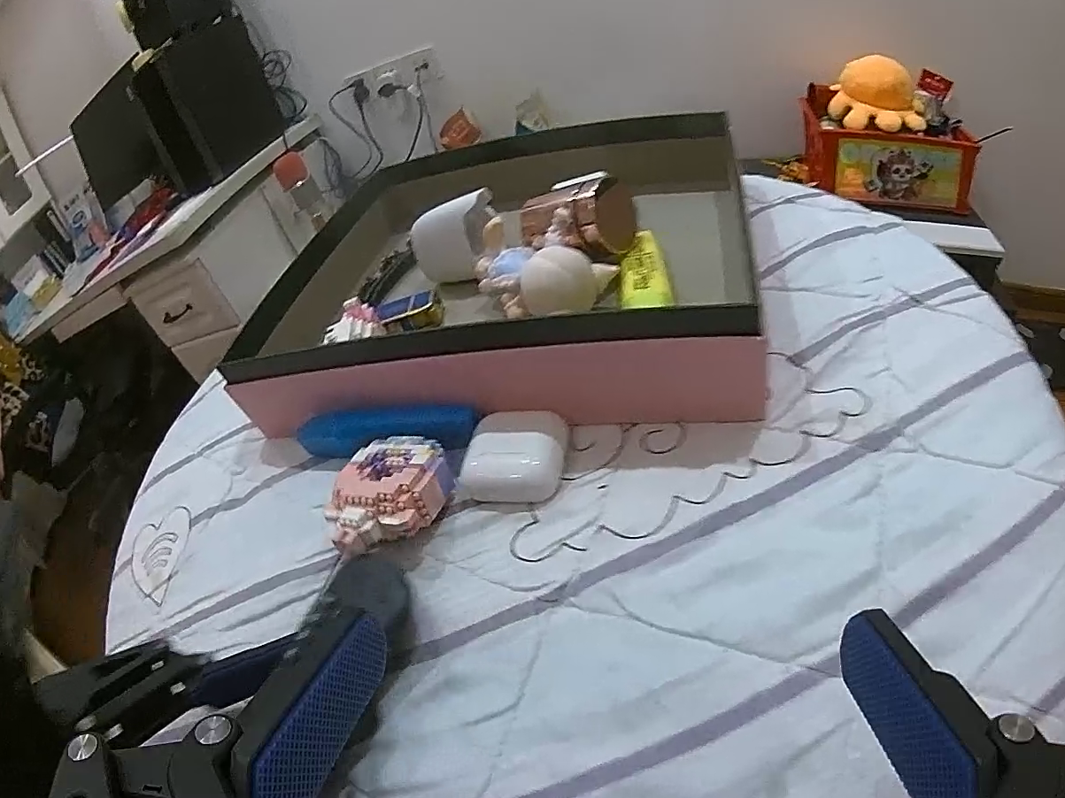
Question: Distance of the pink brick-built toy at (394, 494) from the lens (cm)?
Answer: Approximately 20.5 centimeters

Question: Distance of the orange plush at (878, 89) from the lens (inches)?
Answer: Approximately 28.2 inches

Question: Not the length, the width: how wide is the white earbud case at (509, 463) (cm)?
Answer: Approximately 4.2 centimeters

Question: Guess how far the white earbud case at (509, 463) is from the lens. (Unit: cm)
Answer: Approximately 21.6 centimeters

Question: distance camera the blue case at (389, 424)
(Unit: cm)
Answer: Approximately 24.0 centimeters

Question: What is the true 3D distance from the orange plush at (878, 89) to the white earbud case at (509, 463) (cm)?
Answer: Approximately 97.7 centimeters

